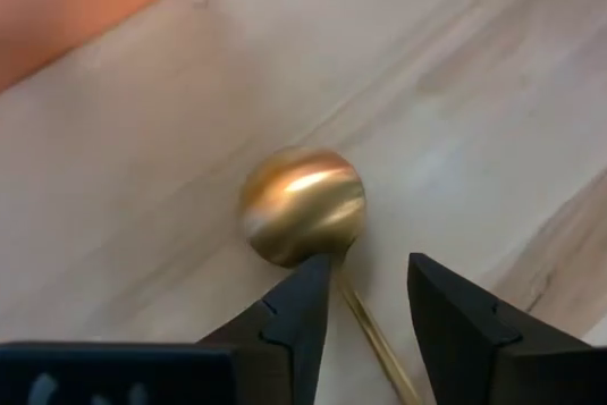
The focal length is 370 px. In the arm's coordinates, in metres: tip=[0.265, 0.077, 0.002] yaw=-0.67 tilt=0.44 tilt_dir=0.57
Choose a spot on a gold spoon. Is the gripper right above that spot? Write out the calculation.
Gold spoon: pixel (303, 203)
Where the gripper would land: (362, 266)
Gap right in the image ≈ -0.021 m
Gap up in the image ≈ 0.020 m
Image right, in the arm's axes = (cos(yaw), sin(yaw)) = (cos(-0.67), sin(-0.67)) = (0.784, -0.621)
Image up, in the arm's axes = (-sin(yaw), cos(yaw)) = (0.621, 0.784)
Move = gap right · image right + gap up · image up = -0.021 · (0.784, -0.621) + 0.020 · (0.621, 0.784) = (-0.004, 0.029) m
Goal = tip + move = (0.265, 0.077) + (-0.004, 0.029) = (0.261, 0.106) m
Distance to move = √((-0.004)² + 0.029²) = 0.029 m
Lined up (within 0.02 m)? 0.029 ≥ 0.02, so no
